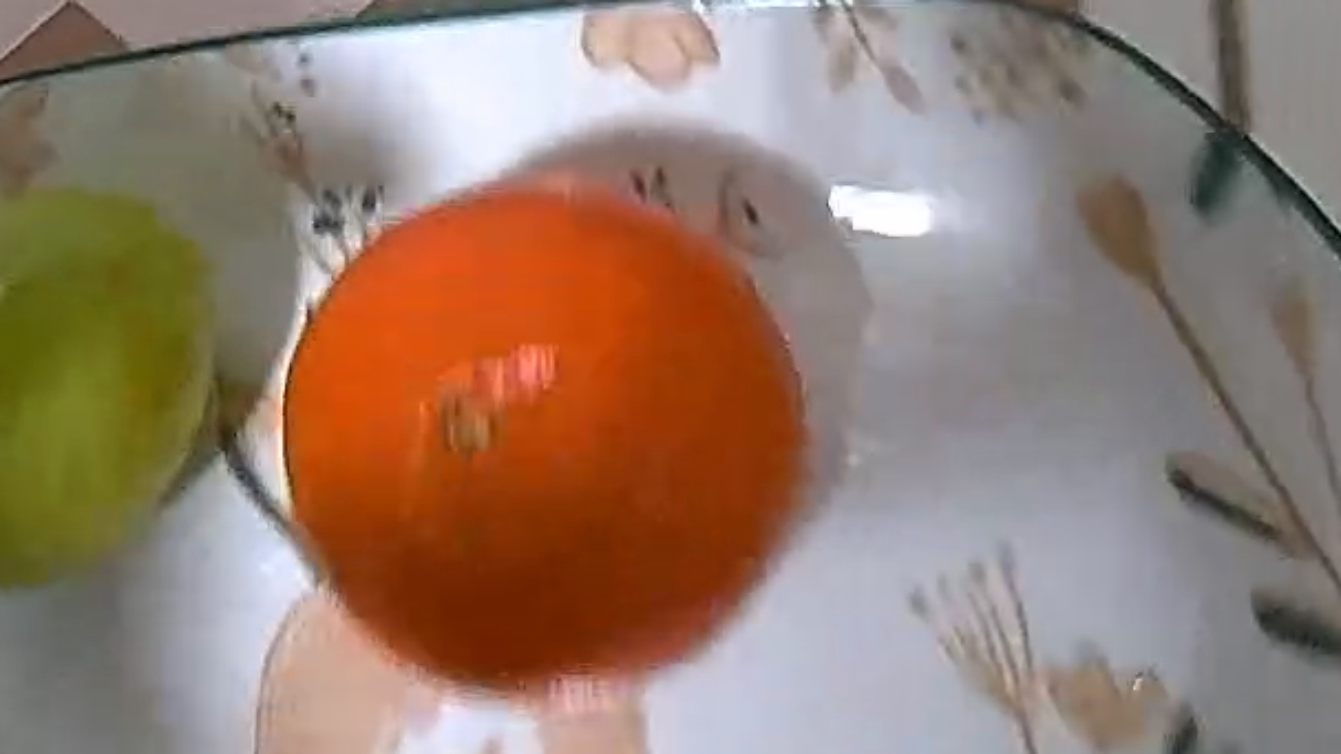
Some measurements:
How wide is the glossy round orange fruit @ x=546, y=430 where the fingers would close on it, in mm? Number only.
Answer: 62
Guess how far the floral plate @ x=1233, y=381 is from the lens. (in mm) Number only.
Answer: 171
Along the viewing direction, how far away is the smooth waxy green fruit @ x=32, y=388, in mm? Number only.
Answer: 160
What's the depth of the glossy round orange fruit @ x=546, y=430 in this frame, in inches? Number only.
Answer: 5.6
